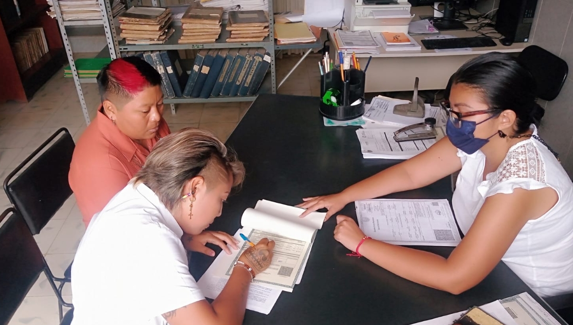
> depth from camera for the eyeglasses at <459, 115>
Along the camera's viewing axis, the eyeglasses at <459, 115> is 161.7 cm out.
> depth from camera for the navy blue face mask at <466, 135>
Along the camera's viewing axis, the navy blue face mask at <466, 135> is 164.4 cm out.
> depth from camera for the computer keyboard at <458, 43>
Along the camera's viewing axis, the computer keyboard at <458, 43> is 318.8 cm out.
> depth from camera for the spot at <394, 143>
Along the camera's viewing axis, the spot at <394, 143> is 209.2 cm out.
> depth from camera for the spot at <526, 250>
Along the camera's viewing axis, the spot at <526, 250> is 159.2 cm out.
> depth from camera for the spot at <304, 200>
Along the camera's viewing axis, the spot at <304, 200> is 176.8 cm out.
